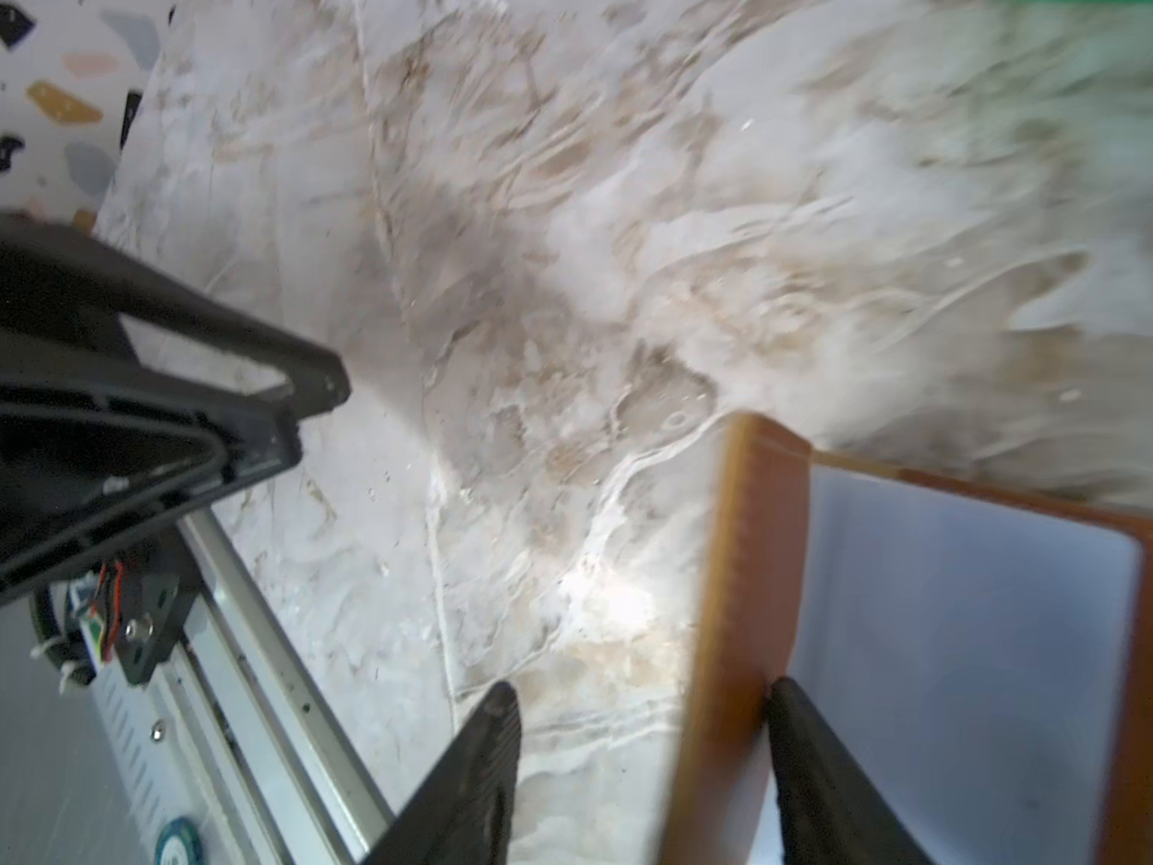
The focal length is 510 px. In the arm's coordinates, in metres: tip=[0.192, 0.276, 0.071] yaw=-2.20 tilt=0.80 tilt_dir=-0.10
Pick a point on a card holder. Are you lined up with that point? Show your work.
Card holder: pixel (965, 660)
Where the gripper would land if lowered straight down: (736, 651)
Error right in the picture ≈ 0.055 m
Error up in the picture ≈ 0.004 m
Picture right, in the arm's axes = (cos(yaw), sin(yaw)) = (cos(-2.20), sin(-2.20)) = (-0.589, -0.808)
Picture up, in the arm's axes = (-sin(yaw), cos(yaw)) = (0.808, -0.589)
Move = error right × picture right + error up × picture up = 0.055 × (-0.589, -0.808) + 0.004 × (0.808, -0.589) = (-0.029, -0.047) m
Target = tip + move = (0.192, 0.276) + (-0.029, -0.047) = (0.163, 0.229) m
Length of the move = √((-0.029)² + (-0.047)²) = 0.055 m
Lined up (within 0.02 m)? 0.055 ≥ 0.02, so no
